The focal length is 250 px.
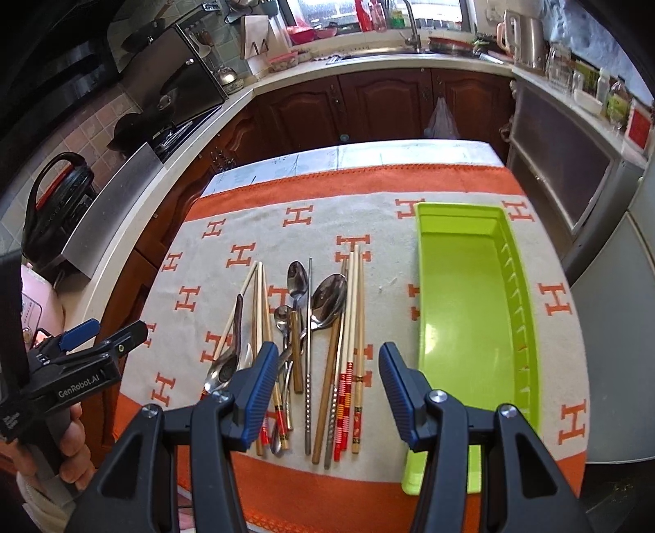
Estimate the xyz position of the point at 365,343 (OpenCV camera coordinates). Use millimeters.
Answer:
(39, 63, 256)

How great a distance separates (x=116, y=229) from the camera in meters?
0.392

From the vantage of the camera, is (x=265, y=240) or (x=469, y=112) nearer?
(x=265, y=240)

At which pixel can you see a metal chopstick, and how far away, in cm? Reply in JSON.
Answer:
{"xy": [308, 361], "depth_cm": 25.4}

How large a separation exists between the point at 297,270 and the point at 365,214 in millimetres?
138

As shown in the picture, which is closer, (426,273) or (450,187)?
(426,273)

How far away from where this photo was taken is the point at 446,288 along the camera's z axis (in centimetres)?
26.1

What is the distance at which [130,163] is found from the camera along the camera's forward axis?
39.8 cm

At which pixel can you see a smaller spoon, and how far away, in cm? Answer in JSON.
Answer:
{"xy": [298, 281], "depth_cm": 28.7}

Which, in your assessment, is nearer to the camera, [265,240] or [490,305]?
[490,305]

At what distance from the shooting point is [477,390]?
0.197 m

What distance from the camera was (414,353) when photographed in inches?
9.37

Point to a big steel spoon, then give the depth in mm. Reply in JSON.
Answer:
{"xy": [328, 301], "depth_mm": 275}

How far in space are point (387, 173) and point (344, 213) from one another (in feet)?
0.387

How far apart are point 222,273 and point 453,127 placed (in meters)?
1.020

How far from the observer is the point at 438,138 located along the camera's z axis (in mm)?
843

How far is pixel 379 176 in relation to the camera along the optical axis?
391mm

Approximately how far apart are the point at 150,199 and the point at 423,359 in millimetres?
577

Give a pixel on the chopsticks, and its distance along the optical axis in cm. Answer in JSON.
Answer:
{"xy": [348, 329], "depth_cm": 26.5}

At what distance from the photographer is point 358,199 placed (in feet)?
1.225

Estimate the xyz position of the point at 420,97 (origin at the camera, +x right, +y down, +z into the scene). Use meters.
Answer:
(0.365, -0.735, 0.745)
